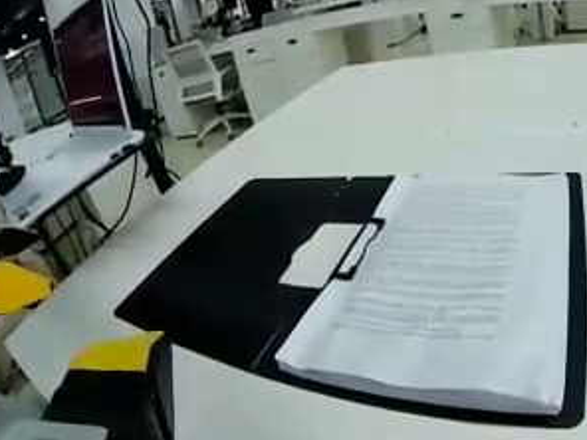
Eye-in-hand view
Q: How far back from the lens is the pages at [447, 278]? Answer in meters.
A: Close to 0.332 m.
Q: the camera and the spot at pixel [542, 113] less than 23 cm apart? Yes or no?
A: no
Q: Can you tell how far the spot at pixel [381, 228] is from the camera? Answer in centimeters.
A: I'd estimate 43.2 cm.
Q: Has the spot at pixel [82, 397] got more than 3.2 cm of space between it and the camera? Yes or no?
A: yes
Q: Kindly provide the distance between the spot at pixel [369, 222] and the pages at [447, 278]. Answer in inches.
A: Close to 5.3 in.
